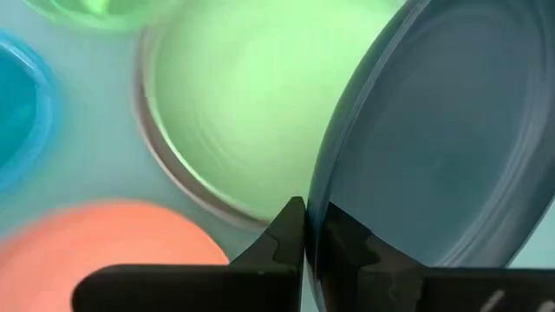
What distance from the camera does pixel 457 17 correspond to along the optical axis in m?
0.115

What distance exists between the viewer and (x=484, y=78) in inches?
5.29

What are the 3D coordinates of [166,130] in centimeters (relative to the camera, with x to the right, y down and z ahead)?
(-9.1, -2.3, 22.3)

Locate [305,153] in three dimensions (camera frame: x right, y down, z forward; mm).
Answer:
(23, -4, 249)

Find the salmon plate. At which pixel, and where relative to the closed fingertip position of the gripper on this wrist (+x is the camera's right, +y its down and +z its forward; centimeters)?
(105, 234), offset (-13.9, 3.7, 9.5)

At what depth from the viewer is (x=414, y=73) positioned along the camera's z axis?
0.386 ft

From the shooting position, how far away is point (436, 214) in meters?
0.150

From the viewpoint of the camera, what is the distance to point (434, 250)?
0.506 ft

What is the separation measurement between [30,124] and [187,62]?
13.3cm

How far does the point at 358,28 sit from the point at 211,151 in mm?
193

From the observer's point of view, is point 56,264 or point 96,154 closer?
point 56,264

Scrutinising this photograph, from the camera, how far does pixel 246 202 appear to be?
22.0 centimetres

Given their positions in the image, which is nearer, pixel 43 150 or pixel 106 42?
pixel 43 150

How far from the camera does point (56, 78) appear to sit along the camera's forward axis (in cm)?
23.5

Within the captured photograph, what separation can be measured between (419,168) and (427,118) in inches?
0.97

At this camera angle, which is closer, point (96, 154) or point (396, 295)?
point (396, 295)

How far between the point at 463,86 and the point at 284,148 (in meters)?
0.144

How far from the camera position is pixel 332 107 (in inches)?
10.53
